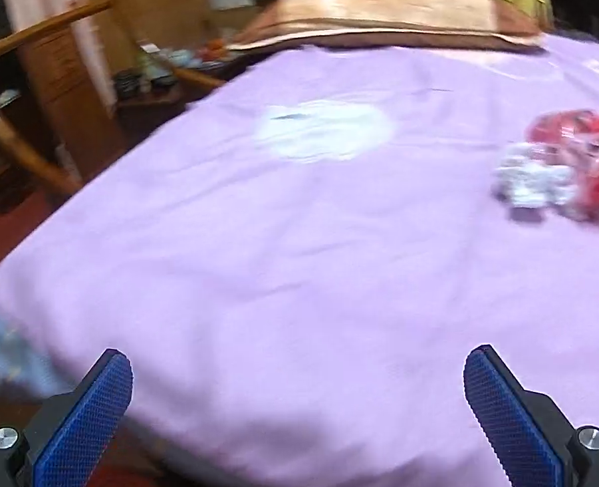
Seen from the camera, point (529, 140) lies at a depth of 32.3 cm.
The straight-line distance between point (323, 212) and point (576, 251) is 19.5 cm.
Of the pair point (572, 364) and point (576, 251), the one farther out is point (576, 251).
The camera is separated from point (323, 212) by 31.4 cm.
The actual distance between point (338, 456) and point (572, 364) is close to 13.6 cm.
The additional distance from the camera to point (320, 358), beyond point (338, 456), is 3.9 cm.
